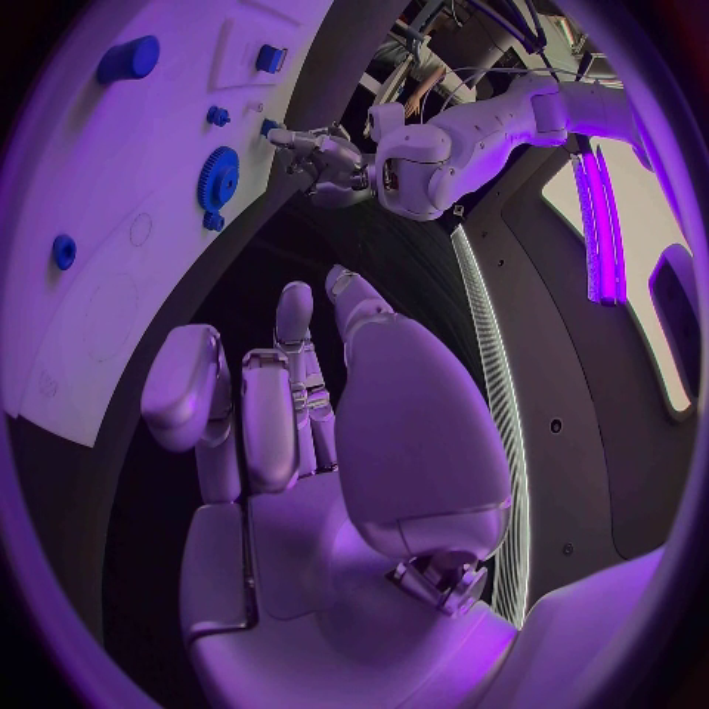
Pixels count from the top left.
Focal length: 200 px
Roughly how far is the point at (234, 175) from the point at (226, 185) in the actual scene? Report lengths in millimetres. Just about 13 millimetres.
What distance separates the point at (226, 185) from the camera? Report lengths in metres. I'd estimate 0.155 metres.
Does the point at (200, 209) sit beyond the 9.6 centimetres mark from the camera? yes
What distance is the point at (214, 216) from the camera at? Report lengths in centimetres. I'd estimate 17.3 centimetres.
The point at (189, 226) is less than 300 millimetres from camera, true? yes
